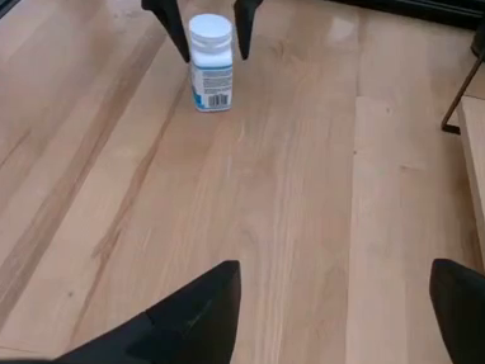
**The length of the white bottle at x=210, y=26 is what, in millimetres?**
Estimated 90mm.

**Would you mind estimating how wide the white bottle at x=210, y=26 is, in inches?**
1.5in

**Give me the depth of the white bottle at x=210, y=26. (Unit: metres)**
0.372m or so.

